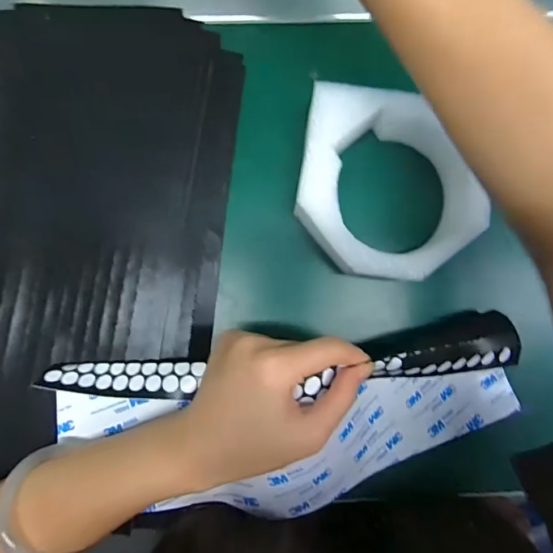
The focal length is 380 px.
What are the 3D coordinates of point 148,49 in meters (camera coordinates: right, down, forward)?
(-0.094, -0.167, 0.284)

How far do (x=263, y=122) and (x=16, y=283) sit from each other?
0.696 feet

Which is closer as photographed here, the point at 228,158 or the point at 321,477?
the point at 321,477

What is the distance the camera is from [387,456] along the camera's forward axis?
0.257m

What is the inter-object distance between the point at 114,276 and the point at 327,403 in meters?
0.201

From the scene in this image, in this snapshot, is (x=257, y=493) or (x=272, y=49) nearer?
(x=257, y=493)

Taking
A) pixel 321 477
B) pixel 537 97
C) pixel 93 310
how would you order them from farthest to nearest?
1. pixel 93 310
2. pixel 321 477
3. pixel 537 97

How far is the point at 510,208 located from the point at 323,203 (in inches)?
4.09

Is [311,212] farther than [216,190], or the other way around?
[216,190]

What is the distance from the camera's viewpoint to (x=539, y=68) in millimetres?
158

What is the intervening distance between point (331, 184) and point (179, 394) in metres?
0.161

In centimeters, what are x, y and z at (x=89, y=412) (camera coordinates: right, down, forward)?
(-12.2, 8.9, 25.2)

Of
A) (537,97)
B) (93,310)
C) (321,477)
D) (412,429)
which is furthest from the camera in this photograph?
(93,310)

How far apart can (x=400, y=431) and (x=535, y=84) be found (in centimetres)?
21.1

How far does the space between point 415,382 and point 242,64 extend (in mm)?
256

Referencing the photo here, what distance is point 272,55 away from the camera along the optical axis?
28.3 cm

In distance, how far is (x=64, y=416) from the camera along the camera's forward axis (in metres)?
0.251

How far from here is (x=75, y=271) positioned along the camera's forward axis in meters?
0.294

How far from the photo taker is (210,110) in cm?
27.4

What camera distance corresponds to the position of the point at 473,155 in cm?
18.4

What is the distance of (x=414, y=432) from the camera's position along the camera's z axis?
10.32 inches

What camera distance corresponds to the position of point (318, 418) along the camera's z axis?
0.630ft

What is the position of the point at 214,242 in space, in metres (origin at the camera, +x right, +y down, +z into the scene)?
(-0.044, -0.024, 0.272)
